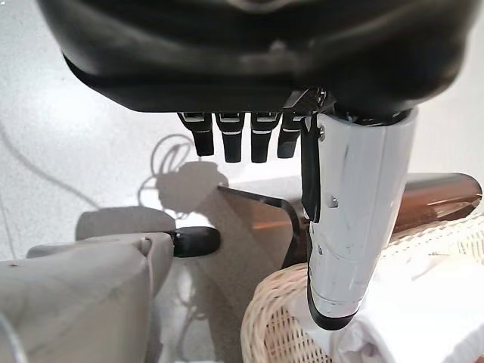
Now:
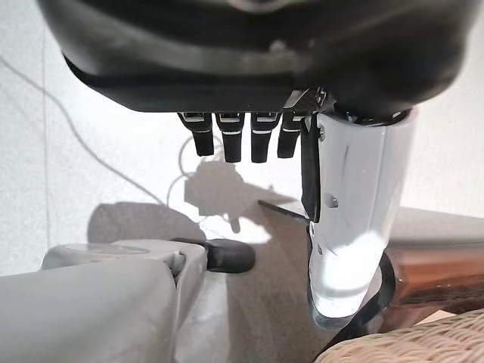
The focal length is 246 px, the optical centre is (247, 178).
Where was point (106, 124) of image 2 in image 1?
[52, 133]
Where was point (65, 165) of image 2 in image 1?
[16, 179]
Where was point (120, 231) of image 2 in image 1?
[86, 235]
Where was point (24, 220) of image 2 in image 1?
out of view
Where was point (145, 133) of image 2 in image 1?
[95, 137]
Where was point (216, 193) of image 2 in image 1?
[175, 186]
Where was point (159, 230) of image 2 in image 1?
[124, 227]
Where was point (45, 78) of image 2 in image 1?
out of view
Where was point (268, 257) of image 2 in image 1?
[232, 236]
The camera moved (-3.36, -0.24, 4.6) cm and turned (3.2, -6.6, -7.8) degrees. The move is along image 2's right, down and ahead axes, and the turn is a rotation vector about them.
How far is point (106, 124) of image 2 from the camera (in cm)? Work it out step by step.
In image 1: (52, 133)
Lens distortion: small
Corrected for the turn = (52, 133) rotated by (-3.2, 6.6, 7.8) degrees = (102, 128)
Disparity in x = 102 - 106 = -4 px, too small to triangulate
Estimated depth ~ 49.3 cm
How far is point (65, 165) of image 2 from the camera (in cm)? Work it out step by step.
In image 1: (16, 179)
Lens distortion: small
Corrected for the turn = (16, 179) rotated by (-3.2, 6.6, 7.8) degrees = (65, 165)
Disparity in x = 65 - 65 = 0 px, too small to triangulate
Estimated depth ~ 47.5 cm
